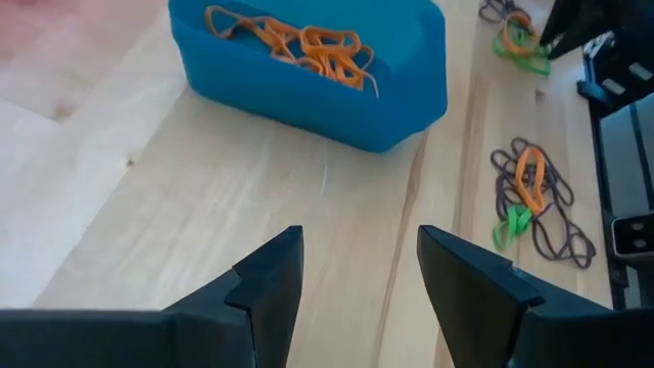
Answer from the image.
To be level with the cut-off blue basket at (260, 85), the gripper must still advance 12.9 centimetres.
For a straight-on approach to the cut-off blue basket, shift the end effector 5.6 centimetres left and 4.4 centimetres up.
